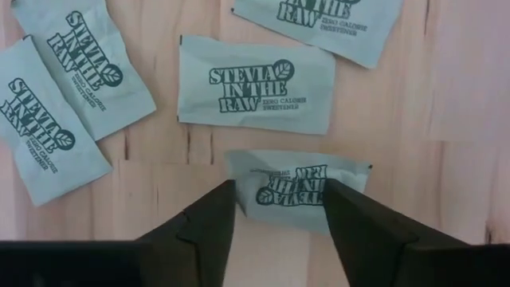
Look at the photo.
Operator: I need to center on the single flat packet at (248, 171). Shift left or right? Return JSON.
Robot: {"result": "left"}
